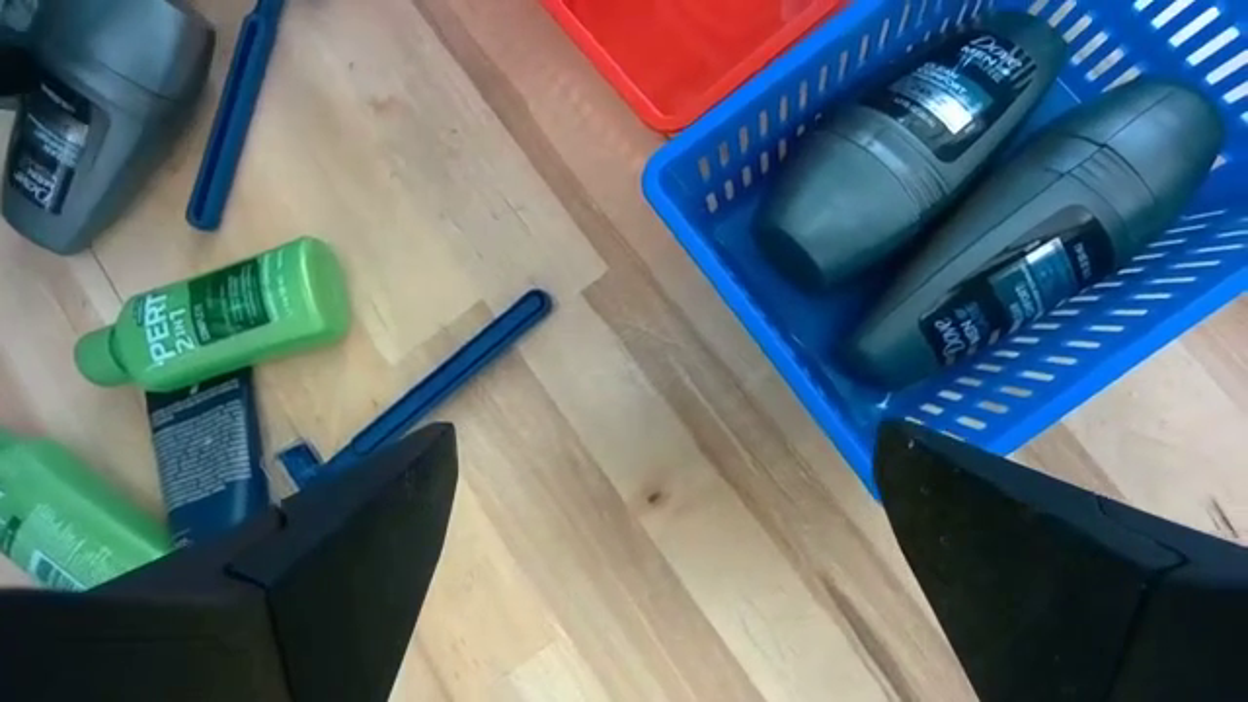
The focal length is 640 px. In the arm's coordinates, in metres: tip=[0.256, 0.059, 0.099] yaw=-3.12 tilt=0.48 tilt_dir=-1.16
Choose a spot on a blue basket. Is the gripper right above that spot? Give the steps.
Blue basket: at (1007, 392)
Spot straight below the gripper: (714, 427)
Error right in the image: about 0.080 m
Error up in the image: about 0.011 m
Image right, in the arm's axes = (cos(yaw), sin(yaw)) = (cos(-3.12), sin(-3.12)) = (-1.000, -0.022)
Image up, in the arm's axes = (-sin(yaw), cos(yaw)) = (0.022, -1.000)
Move = error right * image right + error up * image up = 0.080 * (-1.000, -0.022) + 0.011 * (0.022, -1.000) = (-0.080, -0.013) m
Goal = tip + move = (0.256, 0.059) + (-0.080, -0.013) = (0.176, 0.046) m
Length of the move = sqrt((-0.080)^2 + (-0.013)^2) = 0.081 m
Lined up (within 0.02 m)? 0.081 >= 0.02, so no
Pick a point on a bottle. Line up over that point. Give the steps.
Bottle: at (244, 314)
Spot straight below the gripper: (714, 427)
Error right in the image: about -0.157 m
Error up in the image: about 0.038 m
Image right, in the arm's axes = (cos(yaw), sin(yaw)) = (cos(-3.12), sin(-3.12)) = (-1.000, -0.022)
Image up, in the arm's axes = (-sin(yaw), cos(yaw)) = (0.022, -1.000)
Move = error right * image right + error up * image up = -0.157 * (-1.000, -0.022) + 0.038 * (0.022, -1.000) = (0.158, -0.035) m
Goal = tip + move = (0.256, 0.059) + (0.158, -0.035) = (0.414, 0.024) m
Length of the move = sqrt(0.158^2 + (-0.035)^2) = 0.162 m
Lined up to begin with (within 0.02 m)? 0.162 >= 0.02, so no
